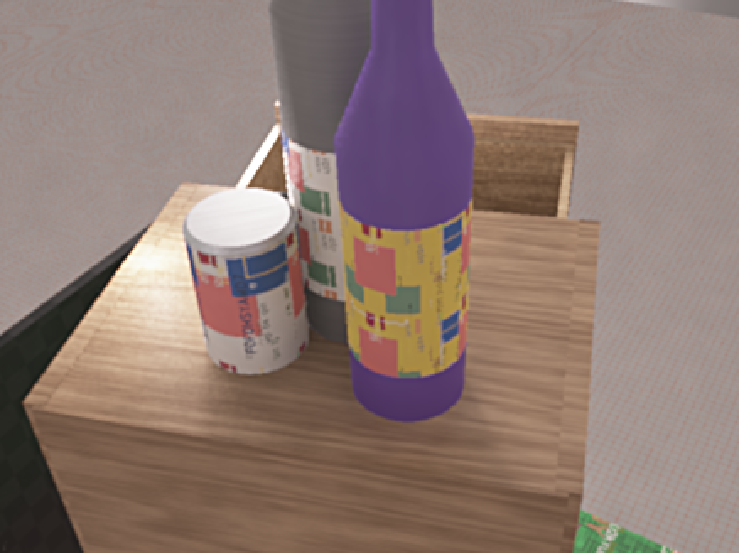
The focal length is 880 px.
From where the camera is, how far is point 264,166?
3.020ft

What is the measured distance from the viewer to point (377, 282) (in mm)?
501

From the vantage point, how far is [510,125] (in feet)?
3.00

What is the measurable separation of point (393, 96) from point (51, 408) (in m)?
0.32

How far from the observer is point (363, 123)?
0.45 metres

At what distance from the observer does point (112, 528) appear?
65.8 centimetres

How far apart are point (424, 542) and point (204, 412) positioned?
16.7 centimetres

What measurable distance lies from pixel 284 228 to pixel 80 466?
0.23 meters

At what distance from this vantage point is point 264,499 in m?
0.59

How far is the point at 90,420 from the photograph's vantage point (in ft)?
1.90

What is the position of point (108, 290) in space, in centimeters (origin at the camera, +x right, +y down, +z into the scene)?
(-20.5, 1.1, 68.5)

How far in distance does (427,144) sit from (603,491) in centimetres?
206.2

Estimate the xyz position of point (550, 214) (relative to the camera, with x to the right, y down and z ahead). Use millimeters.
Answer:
(195, -66, 958)

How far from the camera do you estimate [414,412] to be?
56.1 cm

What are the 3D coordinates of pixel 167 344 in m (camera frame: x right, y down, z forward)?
(-0.146, 0.050, 0.633)

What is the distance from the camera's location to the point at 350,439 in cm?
55.7

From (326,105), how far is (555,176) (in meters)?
0.47
